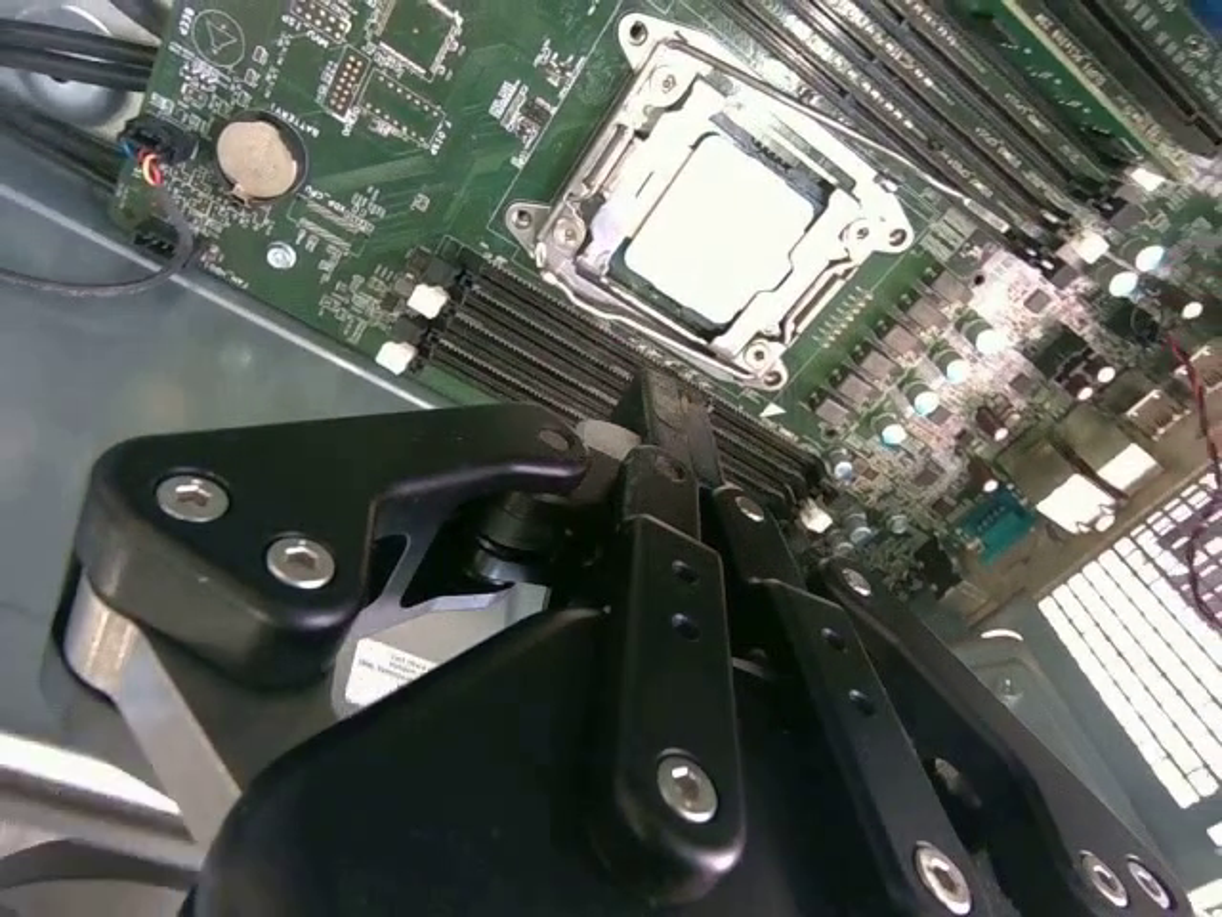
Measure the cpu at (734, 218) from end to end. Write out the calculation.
True span ≈ 4.4 cm
Edge pixels: (676, 302), (769, 171)
Apparent span = √((769 − 676)² + (302 − 171)²) = 161 px
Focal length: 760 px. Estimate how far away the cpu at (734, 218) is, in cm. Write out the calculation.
Depth = focal length × true span / apparent span = 760 × 4.4 / 161 = 20.8 cm
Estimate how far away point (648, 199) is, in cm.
20.8
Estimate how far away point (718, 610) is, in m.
0.088
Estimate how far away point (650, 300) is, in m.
0.227
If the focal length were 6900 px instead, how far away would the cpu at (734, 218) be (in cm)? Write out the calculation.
Depth = focal length × true span / apparent span = 6900 × 4.4 / 161 = 188.6 cm
